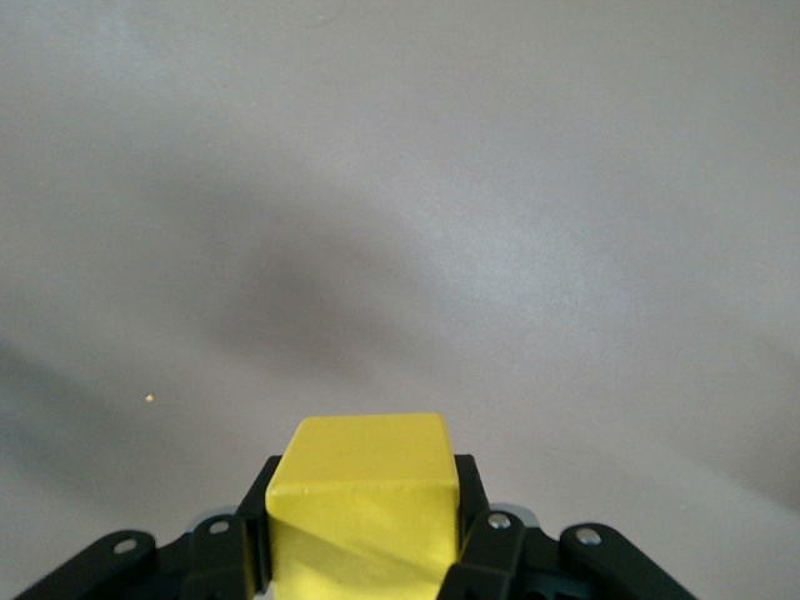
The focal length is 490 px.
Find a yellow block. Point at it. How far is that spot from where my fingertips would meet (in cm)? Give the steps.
Where the fingertips would meet: at (371, 478), depth ≈ 16.4 cm
Yellow block: at (361, 488), depth ≈ 11.8 cm
Forward = object depth − fingertip depth = 11.8 − 16.4 = -4.6 cm
Right of the fingertips ≈ 0.1 cm
Down from the fingertips ≈ -1.4 cm
Distance = √(forward² + right² + down²) = √((-4.6)² + 0.1² + (-1.4)²) = 4.8 cm
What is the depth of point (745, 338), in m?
0.34
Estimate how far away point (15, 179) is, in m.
0.34
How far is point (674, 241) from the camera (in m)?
0.34
